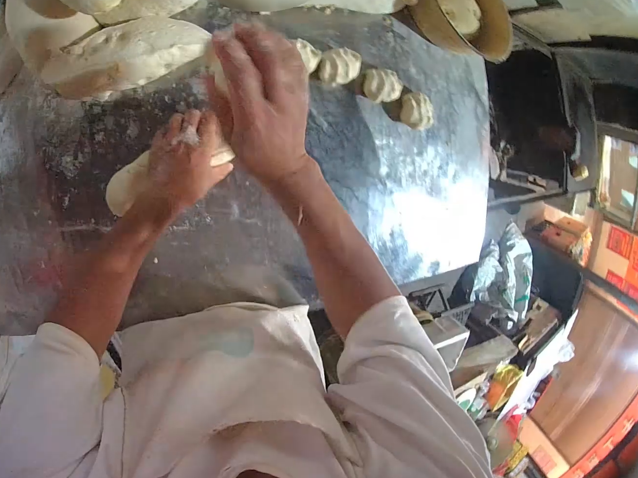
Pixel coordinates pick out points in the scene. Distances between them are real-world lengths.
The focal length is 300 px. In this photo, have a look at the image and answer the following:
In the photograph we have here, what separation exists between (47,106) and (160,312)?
0.424m

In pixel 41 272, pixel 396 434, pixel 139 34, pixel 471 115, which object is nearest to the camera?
pixel 396 434

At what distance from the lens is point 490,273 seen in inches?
70.92

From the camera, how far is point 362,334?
30.2 centimetres

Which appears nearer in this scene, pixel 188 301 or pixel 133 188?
pixel 133 188

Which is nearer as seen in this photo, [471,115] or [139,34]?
[139,34]

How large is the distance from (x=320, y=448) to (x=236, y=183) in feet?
1.299

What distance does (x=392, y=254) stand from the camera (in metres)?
0.618

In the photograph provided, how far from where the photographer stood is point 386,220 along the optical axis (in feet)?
1.926

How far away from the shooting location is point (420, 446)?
7.63 inches

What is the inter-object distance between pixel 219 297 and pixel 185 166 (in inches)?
10.19

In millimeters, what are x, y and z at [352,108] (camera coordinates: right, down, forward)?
(67, -229, 496)

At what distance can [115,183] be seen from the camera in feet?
1.143

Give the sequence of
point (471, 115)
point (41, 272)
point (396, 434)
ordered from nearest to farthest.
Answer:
point (396, 434)
point (41, 272)
point (471, 115)

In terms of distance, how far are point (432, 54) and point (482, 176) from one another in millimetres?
316

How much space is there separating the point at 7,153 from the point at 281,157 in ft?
1.570

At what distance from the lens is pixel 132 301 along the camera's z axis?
447 millimetres

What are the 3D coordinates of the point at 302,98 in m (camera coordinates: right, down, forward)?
(-0.011, -0.129, 0.255)

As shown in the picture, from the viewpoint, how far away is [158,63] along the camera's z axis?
0.309 meters

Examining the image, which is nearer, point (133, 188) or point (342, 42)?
point (133, 188)

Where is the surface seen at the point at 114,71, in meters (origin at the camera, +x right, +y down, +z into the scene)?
(-0.248, -0.219, 0.269)

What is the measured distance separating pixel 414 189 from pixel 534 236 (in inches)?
78.44

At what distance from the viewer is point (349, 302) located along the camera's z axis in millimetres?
330
